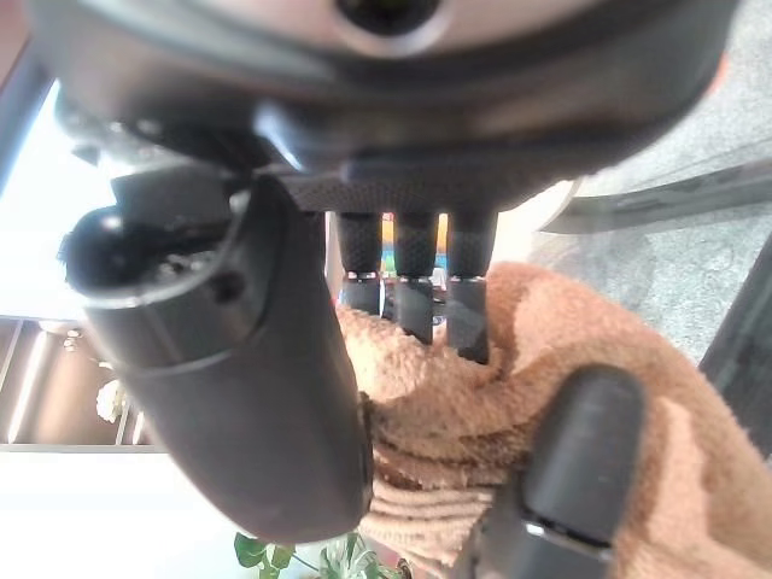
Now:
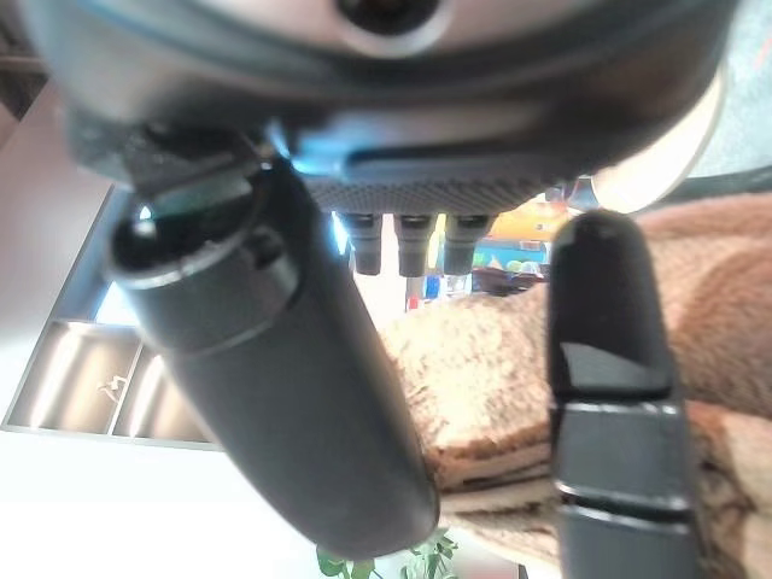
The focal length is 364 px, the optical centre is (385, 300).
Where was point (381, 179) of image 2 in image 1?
on the gripper
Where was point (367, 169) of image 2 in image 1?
on the gripper
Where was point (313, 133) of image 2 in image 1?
on the gripper
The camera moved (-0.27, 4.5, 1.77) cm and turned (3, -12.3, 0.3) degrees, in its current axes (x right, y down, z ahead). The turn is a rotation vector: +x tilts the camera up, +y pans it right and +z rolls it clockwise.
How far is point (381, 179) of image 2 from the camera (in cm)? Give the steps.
In image 1: it moves with the camera, so can't triangulate
Estimated depth ≈ 6.4 cm
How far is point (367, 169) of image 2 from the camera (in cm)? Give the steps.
In image 1: it moves with the camera, so can't triangulate
Estimated depth ≈ 6.1 cm
